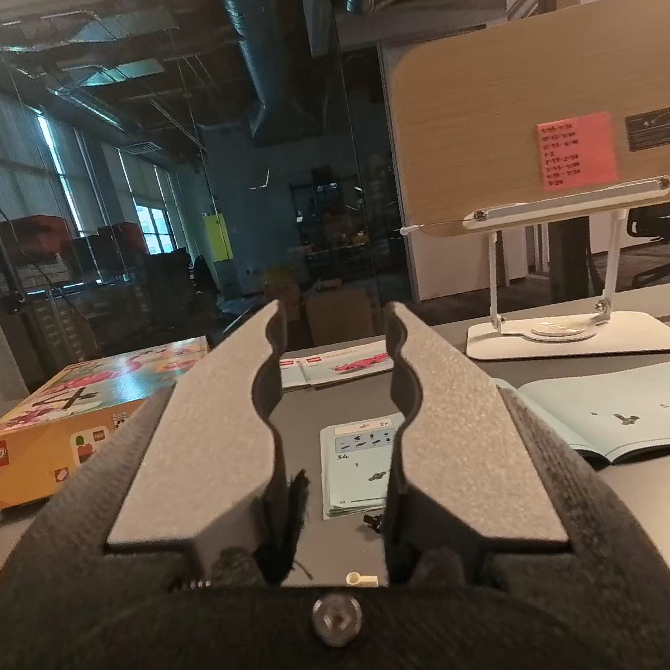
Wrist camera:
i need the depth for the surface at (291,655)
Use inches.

1.8 inches.

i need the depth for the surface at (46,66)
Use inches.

142.1 inches.

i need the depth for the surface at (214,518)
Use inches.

2.6 inches.

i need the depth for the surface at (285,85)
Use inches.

180.6 inches.

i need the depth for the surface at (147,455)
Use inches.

3.0 inches.

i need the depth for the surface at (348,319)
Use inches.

118.1 inches.

